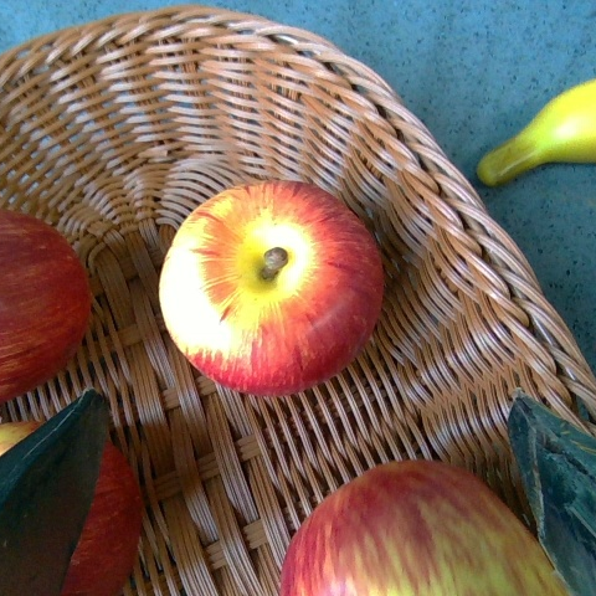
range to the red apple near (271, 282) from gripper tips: 5.0 cm
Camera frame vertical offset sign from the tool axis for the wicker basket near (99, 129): Up
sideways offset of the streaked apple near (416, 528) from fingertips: Right: 2.5 cm
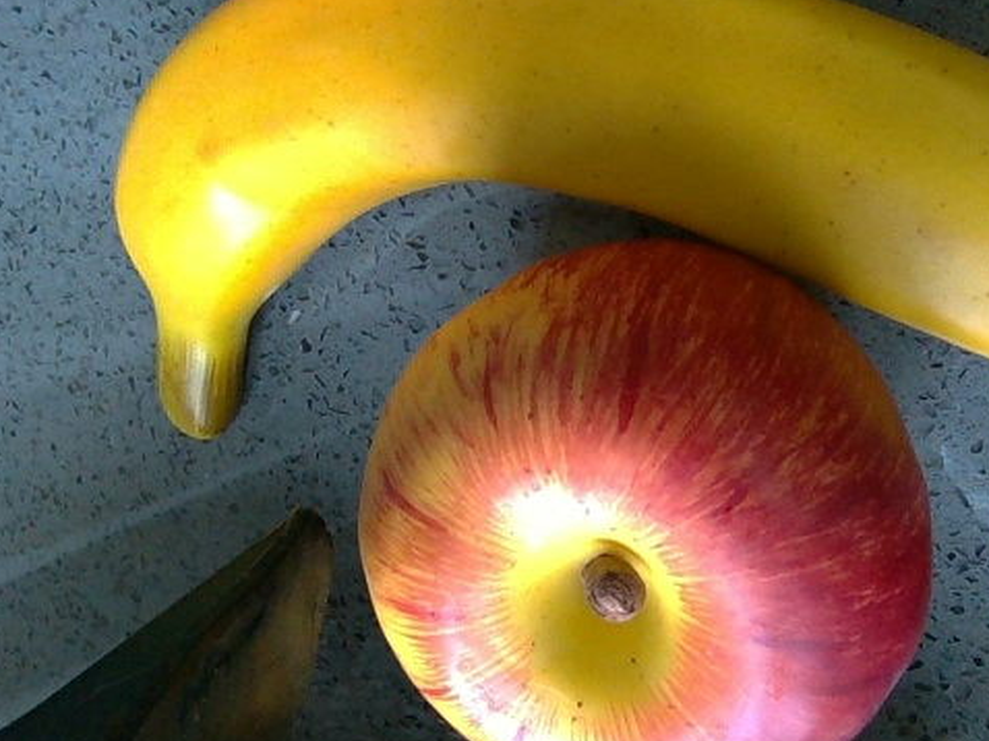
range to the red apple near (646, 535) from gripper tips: 1.4 cm
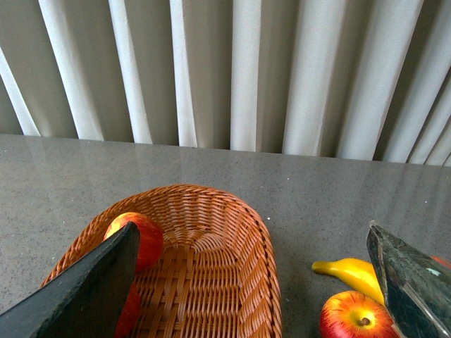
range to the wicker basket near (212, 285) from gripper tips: 27.2 cm
